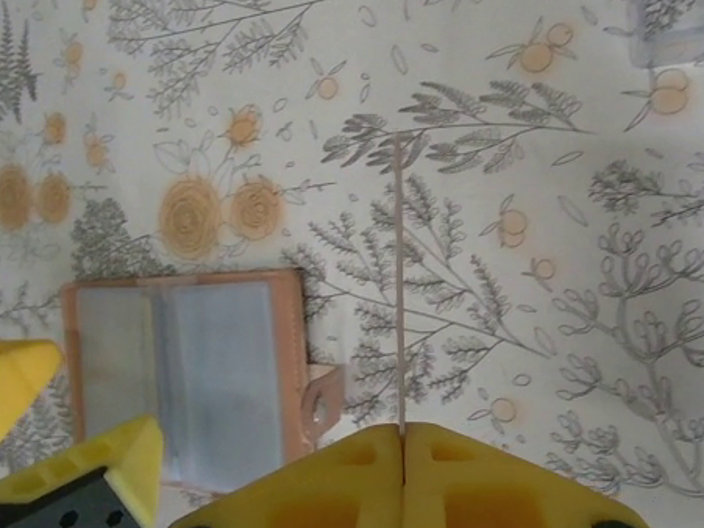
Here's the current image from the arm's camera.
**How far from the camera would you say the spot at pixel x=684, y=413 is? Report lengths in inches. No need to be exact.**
Roughly 8 in.

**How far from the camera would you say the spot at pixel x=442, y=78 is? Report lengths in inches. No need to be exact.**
Roughly 9 in.

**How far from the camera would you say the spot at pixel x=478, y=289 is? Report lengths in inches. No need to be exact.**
Roughly 9 in.

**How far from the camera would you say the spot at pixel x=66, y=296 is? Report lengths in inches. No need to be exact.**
Roughly 14 in.

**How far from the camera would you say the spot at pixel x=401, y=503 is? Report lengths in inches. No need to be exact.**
Roughly 3 in.

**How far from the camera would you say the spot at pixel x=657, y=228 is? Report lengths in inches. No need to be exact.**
Roughly 8 in.

